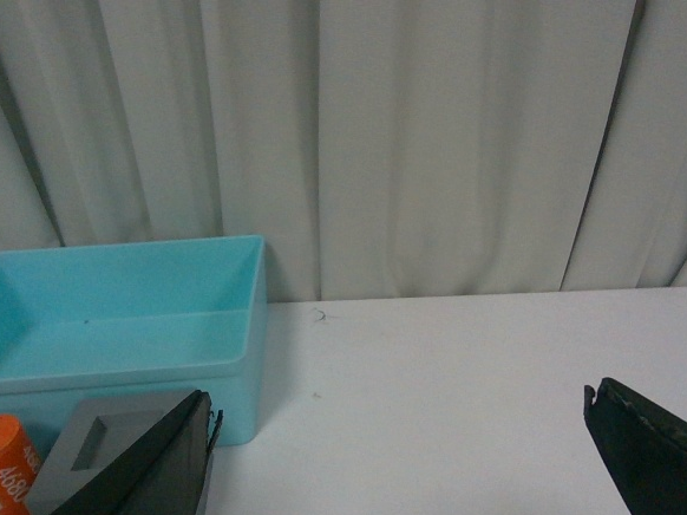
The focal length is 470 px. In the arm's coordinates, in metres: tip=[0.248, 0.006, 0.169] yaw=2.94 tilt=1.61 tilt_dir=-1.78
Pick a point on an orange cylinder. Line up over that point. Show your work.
Orange cylinder: pixel (2, 470)
Going straight down, the gripper lands: below the picture
Offset right in the picture: about -0.251 m
Offset up in the picture: about 0.151 m
Picture right, in the arm's axes = (cos(yaw), sin(yaw)) = (cos(2.94), sin(2.94)) = (-0.980, 0.200)
Picture up, in the arm's axes = (-sin(yaw), cos(yaw)) = (-0.200, -0.980)
Move = offset right * picture right + offset up * picture up = -0.251 * (-0.980, 0.200) + 0.151 * (-0.200, -0.980) = (0.216, -0.198) m
Target = tip + move = (0.248, 0.006) + (0.216, -0.198) = (0.464, -0.192) m
Distance to move = sqrt(0.216^2 + (-0.198)^2) = 0.293 m
Lined up before the move (within 0.02 m)? 0.293 >= 0.02, so no
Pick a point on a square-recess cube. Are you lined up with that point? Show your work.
Square-recess cube: pixel (108, 435)
Going straight down, the gripper lands: below the picture
Offset right in the picture: about -0.190 m
Offset up in the picture: about 0.180 m
Picture right, in the arm's axes = (cos(yaw), sin(yaw)) = (cos(2.94), sin(2.94)) = (-0.980, 0.200)
Picture up, in the arm's axes = (-sin(yaw), cos(yaw)) = (-0.200, -0.980)
Move = offset right * picture right + offset up * picture up = -0.190 * (-0.980, 0.200) + 0.180 * (-0.200, -0.980) = (0.150, -0.214) m
Target = tip + move = (0.248, 0.006) + (0.150, -0.214) = (0.398, -0.208) m
Distance to move = sqrt(0.150^2 + (-0.214)^2) = 0.261 m
Lined up (within 0.02 m)? 0.261 >= 0.02, so no
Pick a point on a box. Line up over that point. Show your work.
Box: pixel (108, 378)
Going straight down, the gripper lands: below the picture
Offset right in the picture: about -0.193 m
Offset up in the picture: about 0.206 m
Picture right, in the arm's axes = (cos(yaw), sin(yaw)) = (cos(2.94), sin(2.94)) = (-0.980, 0.200)
Picture up, in the arm's axes = (-sin(yaw), cos(yaw)) = (-0.200, -0.980)
Move = offset right * picture right + offset up * picture up = -0.193 * (-0.980, 0.200) + 0.206 * (-0.200, -0.980) = (0.148, -0.240) m
Target = tip + move = (0.248, 0.006) + (0.148, -0.240) = (0.396, -0.234) m
Distance to move = sqrt(0.148^2 + (-0.240)^2) = 0.282 m
Lined up before the move (within 0.02 m)? 0.282 >= 0.02, so no
